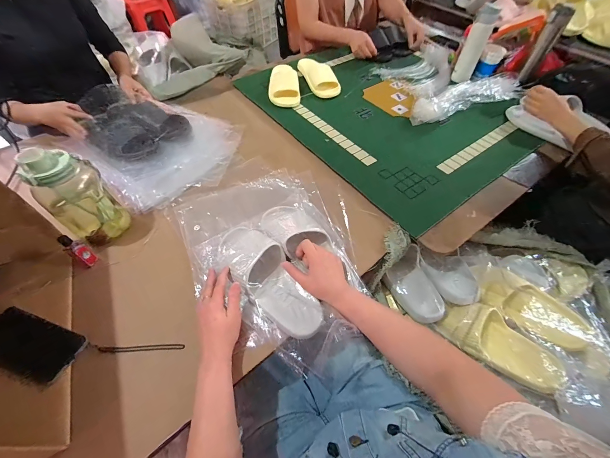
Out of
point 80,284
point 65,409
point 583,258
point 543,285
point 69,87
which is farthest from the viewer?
point 69,87

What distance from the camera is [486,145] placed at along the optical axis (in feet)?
2.607

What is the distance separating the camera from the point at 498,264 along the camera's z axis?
674 mm

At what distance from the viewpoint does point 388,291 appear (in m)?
0.664

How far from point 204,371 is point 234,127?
0.689m

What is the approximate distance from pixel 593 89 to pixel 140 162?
56.09 inches

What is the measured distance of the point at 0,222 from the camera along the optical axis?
0.513 metres

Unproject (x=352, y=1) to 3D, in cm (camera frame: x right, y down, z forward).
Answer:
(20.9, -98.9, 118.7)

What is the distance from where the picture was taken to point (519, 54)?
100.6 cm

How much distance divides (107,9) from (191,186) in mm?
2129

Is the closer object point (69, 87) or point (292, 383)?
point (292, 383)

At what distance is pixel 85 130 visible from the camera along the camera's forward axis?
2.553 ft

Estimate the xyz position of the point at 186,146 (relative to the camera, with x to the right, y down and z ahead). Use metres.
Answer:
(-0.337, -0.234, 0.774)

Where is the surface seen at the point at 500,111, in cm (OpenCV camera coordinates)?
(65.1, -39.2, 90.6)

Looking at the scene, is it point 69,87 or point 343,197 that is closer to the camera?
point 343,197

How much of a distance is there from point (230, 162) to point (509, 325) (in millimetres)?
756

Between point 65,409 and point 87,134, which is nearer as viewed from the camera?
point 65,409

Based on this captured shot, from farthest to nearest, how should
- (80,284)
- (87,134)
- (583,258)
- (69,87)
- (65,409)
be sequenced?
(69,87) → (87,134) → (583,258) → (80,284) → (65,409)

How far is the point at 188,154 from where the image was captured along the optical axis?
0.755 meters

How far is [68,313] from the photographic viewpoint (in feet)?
1.660

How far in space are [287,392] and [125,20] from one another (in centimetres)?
267.9

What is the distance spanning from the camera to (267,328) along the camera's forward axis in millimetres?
499

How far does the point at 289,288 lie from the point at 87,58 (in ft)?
3.622
